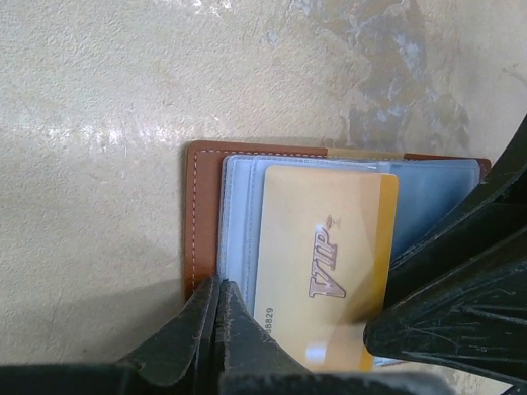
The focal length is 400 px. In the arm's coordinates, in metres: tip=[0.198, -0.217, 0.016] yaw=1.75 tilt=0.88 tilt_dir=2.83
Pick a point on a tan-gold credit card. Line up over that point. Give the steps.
Tan-gold credit card: pixel (328, 219)
Where the gripper would land: (211, 284)
Offset right in the image ≈ 0.038 m
Offset up in the image ≈ 0.026 m
Image right, in the arm's axes = (cos(yaw), sin(yaw)) = (cos(1.75), sin(1.75)) = (-0.178, 0.984)
Image up, in the arm's axes = (-sin(yaw), cos(yaw)) = (-0.984, -0.178)
Move = offset right · image right + offset up · image up = 0.038 · (-0.178, 0.984) + 0.026 · (-0.984, -0.178) = (-0.032, 0.033) m
Target = tip + move = (0.198, -0.217) + (-0.032, 0.033) = (0.166, -0.184) m
Length of the move = √((-0.032)² + 0.033²) = 0.046 m
Already lined up (within 0.02 m)? 0.046 ≥ 0.02, so no
